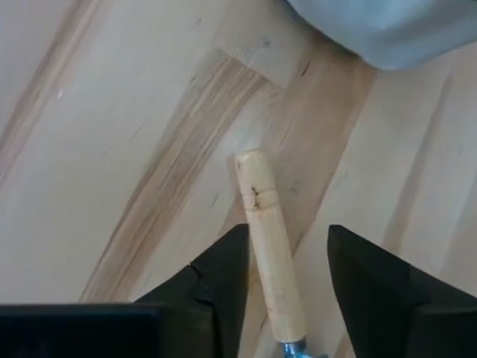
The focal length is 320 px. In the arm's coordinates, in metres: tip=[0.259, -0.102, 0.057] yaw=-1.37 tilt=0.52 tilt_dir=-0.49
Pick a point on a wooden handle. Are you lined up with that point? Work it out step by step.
Wooden handle: pixel (270, 242)
Where the gripper would land: (253, 226)
Error right in the image ≈ 0.008 m
Error up in the image ≈ -0.007 m
Image right, in the arm's axes = (cos(yaw), sin(yaw)) = (cos(-1.37), sin(-1.37)) = (0.199, -0.980)
Image up, in the arm's axes = (-sin(yaw), cos(yaw)) = (0.980, 0.199)
Move = error right * image right + error up * image up = 0.008 * (0.199, -0.980) + (-0.007) * (0.980, 0.199) = (-0.005, -0.009) m
Target = tip + move = (0.259, -0.102) + (-0.005, -0.009) = (0.254, -0.111) m
Length of the move = sqrt((-0.005)^2 + (-0.009)^2) = 0.010 m
Lined up (within 0.02 m)? 0.010 < 0.02, so yes
